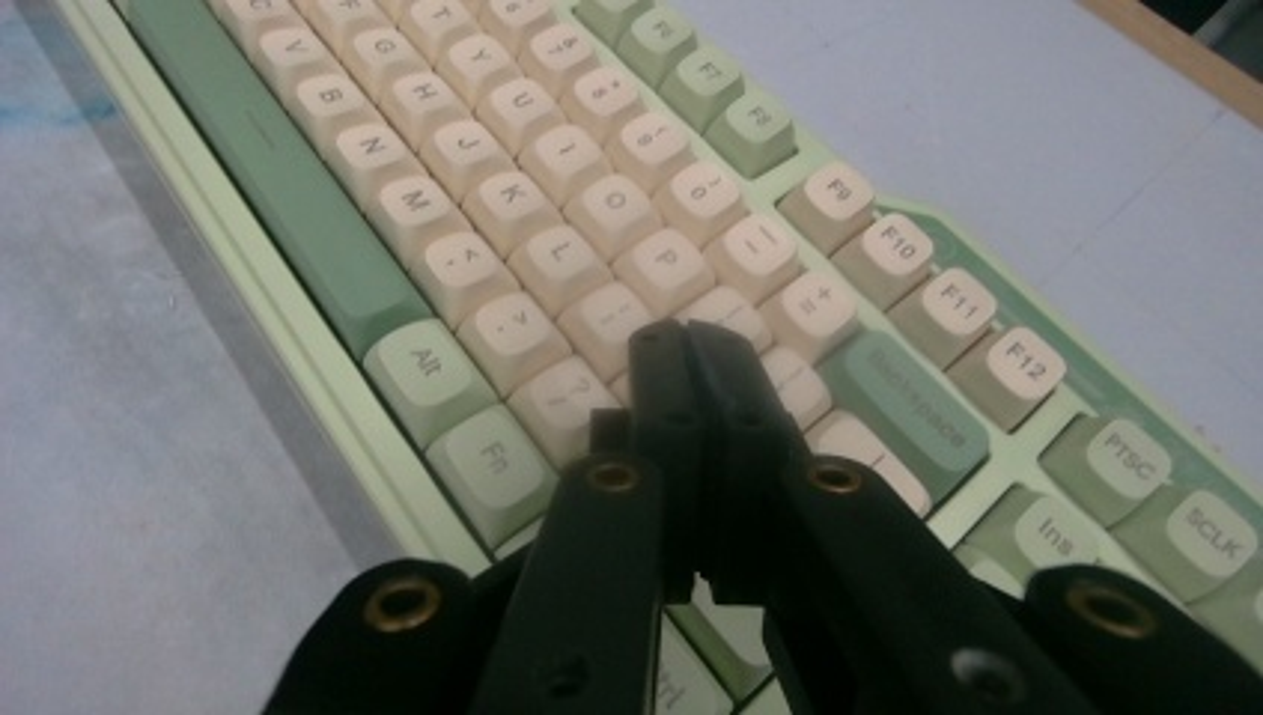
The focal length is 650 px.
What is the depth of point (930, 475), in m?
0.13
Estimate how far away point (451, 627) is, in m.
0.06
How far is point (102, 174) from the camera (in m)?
0.16
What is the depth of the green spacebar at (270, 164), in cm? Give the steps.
Real size ≈ 1.7 cm
Endpoints: (240, 186), (306, 140)
Apparent size = √((306 − 240)² + (186 − 140)²) = 80 px
Distance = focal length × real size ÷ apparent size = 650 × 1.7 ÷ 80 = 13.8 cm
